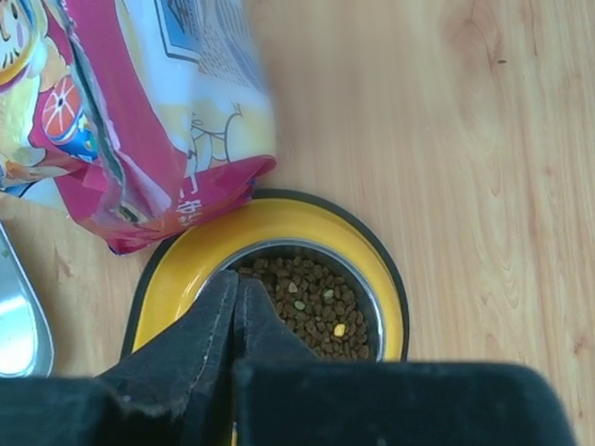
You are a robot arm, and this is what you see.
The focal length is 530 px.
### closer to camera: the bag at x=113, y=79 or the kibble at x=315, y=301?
the bag

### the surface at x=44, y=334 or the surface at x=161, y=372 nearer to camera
the surface at x=161, y=372

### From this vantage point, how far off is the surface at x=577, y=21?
481 millimetres

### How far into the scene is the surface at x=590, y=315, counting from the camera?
465 millimetres

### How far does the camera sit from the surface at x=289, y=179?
417 millimetres

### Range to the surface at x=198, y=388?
73 millimetres

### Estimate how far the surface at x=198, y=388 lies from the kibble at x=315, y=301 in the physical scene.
311 millimetres

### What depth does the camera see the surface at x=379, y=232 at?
430 millimetres

